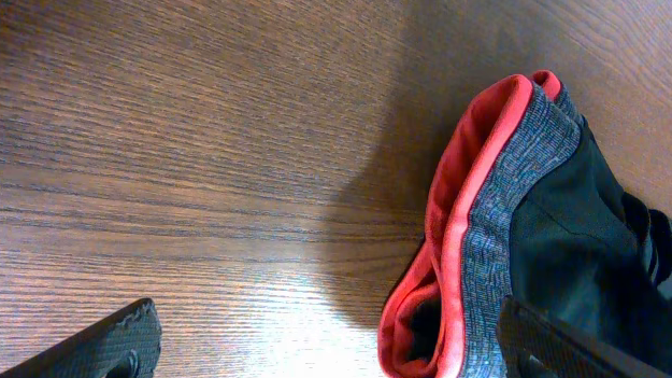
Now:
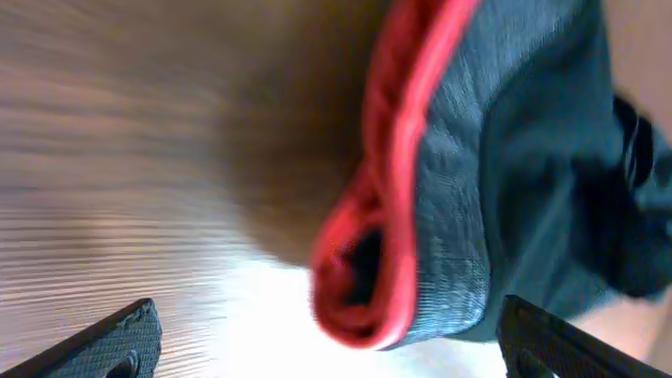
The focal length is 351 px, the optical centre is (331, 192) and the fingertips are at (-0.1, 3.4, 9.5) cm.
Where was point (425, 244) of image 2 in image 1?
[471, 313]
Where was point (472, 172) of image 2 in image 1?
[504, 261]
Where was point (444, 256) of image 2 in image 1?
[485, 324]
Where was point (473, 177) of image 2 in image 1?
[505, 264]
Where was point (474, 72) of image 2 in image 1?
[502, 193]
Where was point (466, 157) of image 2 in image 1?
[499, 250]
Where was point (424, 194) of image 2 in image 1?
[468, 276]
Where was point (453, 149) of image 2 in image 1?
[489, 244]
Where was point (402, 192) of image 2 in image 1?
[452, 273]
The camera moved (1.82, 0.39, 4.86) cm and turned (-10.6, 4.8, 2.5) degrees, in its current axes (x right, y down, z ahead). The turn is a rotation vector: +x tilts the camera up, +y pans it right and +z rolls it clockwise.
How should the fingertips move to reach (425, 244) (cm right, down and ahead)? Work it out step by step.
Same point in image 1: (471, 313)
Lens distortion: small
With the camera's turn undone = (471, 313) rotated by (10.6, -4.8, -2.5) degrees = (436, 237)
Parallax in x = 436 - 425 = 11 px
Pixels from centre = 436 - 331 = 105 px
Depth = (focal length × move right - pixels from centre × move ahead) / parallax = (351 × 1.82 - 105 × 4.86) / 11 = (638.82 - 510.3) / 11 = 128.52 / 11 = 11.7 cm
Right of the camera = (x - centre x) × depth / focal length = (425 - 331) × 11.7 / 351 = 3.1 cm
Down from the camera = (y - centre y) × depth / focal length = (244 - 192) × 11.7 / 351 = 1.7 cm
Offset = (right, down, depth) - fingertips = (3.1, 1.7, 11.7) - (-0.1, 3.4, 9.5) = (3.2, -1.7, 2.2) cm
Is that point where the fingertips would close? no
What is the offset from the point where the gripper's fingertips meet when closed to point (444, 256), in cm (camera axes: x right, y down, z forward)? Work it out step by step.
Same point in image 1: (485, 324)
Lens distortion: small
With the camera's turn undone = (485, 324) rotated by (10.6, -4.8, -2.5) degrees = (449, 245)
Parallax in y = 245 - 256 = -11 px
Pixels from centre = 245 - 192 = 53 px
Depth = (focal length × move down - pixels from centre × move ahead) / parallax = (351 × 0.39 - 53 × 4.86) / (-11) = (136.89 - 257.58) / (-11) = -120.69 / (-11) = 11.0 cm
Right of the camera = (x - centre x) × depth / focal length = (444 - 331) × 11.0 / 351 = 3.5 cm
Down from the camera = (y - centre y) × depth / focal length = (256 - 192) × 11.0 / 351 = 2.0 cm
Offset = (right, down, depth) - fingertips = (3.5, 2.0, 11.0) - (-0.1, 3.4, 9.5) = (3.6, -1.4, 1.5) cm
Is that point where the fingertips would close? no
